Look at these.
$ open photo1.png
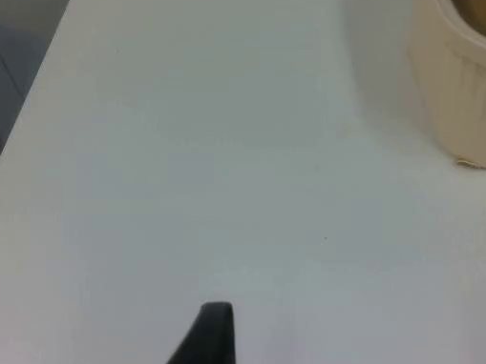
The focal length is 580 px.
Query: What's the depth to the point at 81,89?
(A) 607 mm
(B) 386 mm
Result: (A) 607 mm
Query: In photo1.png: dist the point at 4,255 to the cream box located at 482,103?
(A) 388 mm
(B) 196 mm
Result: (A) 388 mm
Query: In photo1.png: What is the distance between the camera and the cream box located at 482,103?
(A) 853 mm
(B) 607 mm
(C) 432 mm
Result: (C) 432 mm
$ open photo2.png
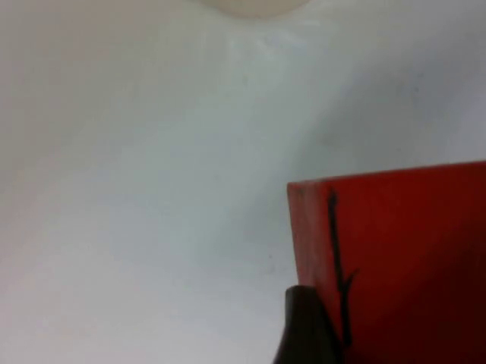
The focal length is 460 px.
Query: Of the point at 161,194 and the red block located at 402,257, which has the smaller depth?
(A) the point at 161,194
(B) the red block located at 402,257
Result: (B) the red block located at 402,257
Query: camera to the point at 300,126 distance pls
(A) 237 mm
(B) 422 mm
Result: (A) 237 mm
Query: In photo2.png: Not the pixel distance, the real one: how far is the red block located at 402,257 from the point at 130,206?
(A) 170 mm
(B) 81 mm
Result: (A) 170 mm
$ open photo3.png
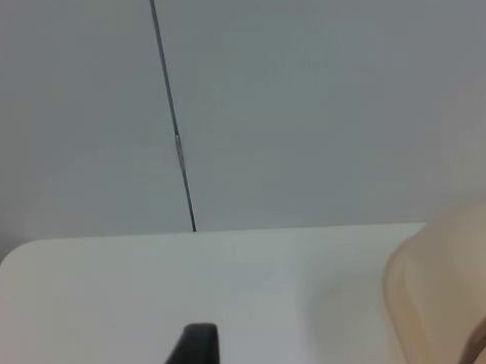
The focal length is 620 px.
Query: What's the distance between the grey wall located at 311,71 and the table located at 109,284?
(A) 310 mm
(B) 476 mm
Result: (A) 310 mm
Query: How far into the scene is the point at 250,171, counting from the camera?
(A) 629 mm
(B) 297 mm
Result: (A) 629 mm
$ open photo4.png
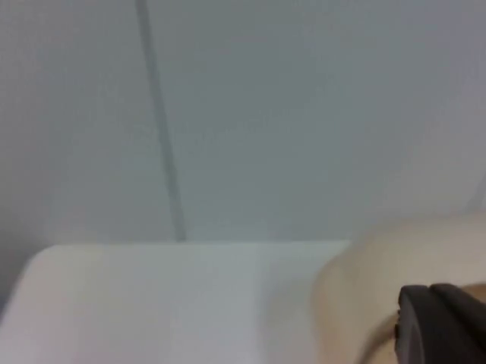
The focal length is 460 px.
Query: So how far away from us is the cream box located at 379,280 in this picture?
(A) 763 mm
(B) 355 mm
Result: (B) 355 mm
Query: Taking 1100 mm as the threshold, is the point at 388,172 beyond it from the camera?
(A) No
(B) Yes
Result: (A) No
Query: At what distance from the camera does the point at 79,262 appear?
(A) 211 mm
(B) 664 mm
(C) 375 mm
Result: (B) 664 mm
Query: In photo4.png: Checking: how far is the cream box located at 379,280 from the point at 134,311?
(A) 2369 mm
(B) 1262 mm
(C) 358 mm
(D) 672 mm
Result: (C) 358 mm
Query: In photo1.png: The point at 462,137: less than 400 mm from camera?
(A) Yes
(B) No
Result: (B) No
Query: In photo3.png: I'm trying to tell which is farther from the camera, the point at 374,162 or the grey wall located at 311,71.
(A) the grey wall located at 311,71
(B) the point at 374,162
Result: (B) the point at 374,162
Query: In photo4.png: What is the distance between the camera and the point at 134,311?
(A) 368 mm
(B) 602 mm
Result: (B) 602 mm
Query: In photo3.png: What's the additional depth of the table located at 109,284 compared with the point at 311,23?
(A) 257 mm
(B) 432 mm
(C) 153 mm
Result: (C) 153 mm
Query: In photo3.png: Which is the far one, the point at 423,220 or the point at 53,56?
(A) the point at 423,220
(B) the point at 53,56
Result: (A) the point at 423,220
